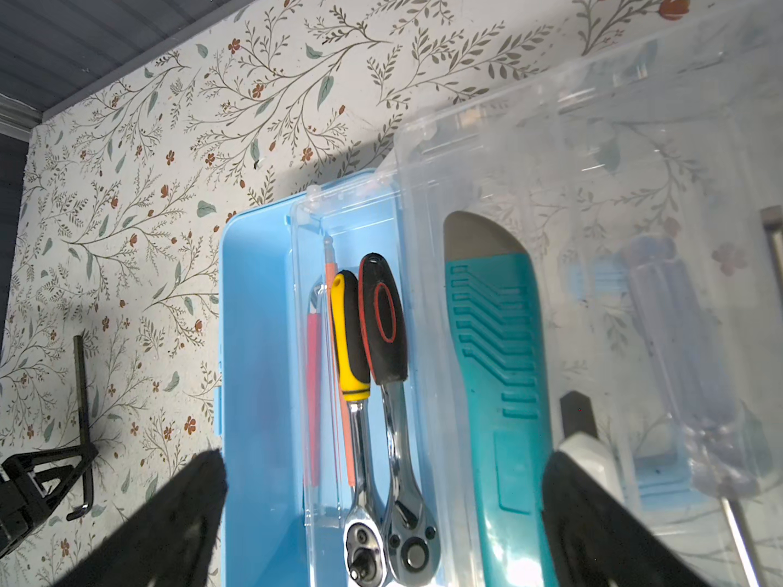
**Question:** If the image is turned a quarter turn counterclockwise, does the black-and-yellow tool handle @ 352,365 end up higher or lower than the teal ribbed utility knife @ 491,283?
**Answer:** lower

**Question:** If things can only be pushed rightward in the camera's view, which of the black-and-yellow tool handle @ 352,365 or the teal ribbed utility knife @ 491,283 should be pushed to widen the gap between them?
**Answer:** the teal ribbed utility knife

